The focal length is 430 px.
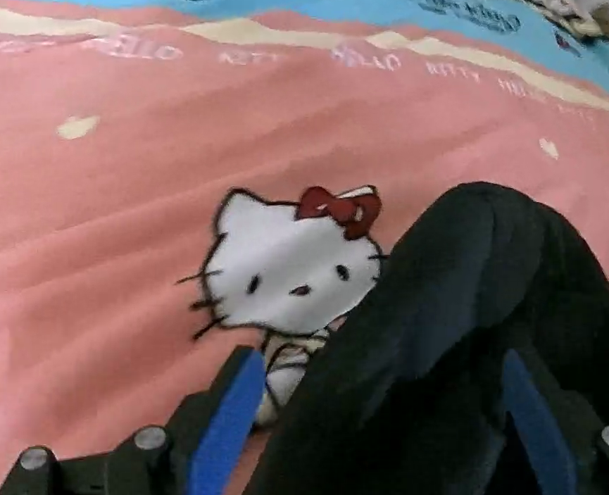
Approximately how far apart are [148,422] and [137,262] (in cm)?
10.0

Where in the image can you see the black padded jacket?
(461,397)

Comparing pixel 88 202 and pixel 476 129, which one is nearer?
pixel 88 202

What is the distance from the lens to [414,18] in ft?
1.957

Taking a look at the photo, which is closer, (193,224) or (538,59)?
(193,224)

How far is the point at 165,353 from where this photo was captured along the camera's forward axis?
0.768 feet

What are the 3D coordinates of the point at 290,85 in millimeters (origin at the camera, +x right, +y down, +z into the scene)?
(-18, -162, 415)

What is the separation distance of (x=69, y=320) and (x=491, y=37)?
752mm

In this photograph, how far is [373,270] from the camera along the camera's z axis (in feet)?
1.022

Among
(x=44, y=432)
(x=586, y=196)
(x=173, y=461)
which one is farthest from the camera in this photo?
(x=586, y=196)

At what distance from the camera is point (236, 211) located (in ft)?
0.996

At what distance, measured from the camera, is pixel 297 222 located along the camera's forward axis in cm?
31.1

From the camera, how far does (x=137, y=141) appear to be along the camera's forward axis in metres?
0.323

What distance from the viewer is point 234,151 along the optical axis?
34.3 centimetres

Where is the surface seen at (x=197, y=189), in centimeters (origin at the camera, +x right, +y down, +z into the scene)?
(-7.9, -4.1, 30.8)

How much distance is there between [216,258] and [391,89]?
29.9cm

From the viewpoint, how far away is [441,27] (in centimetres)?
60.7

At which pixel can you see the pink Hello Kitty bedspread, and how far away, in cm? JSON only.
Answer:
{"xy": [74, 186], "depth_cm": 28.3}

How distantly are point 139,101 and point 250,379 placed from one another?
0.320 m
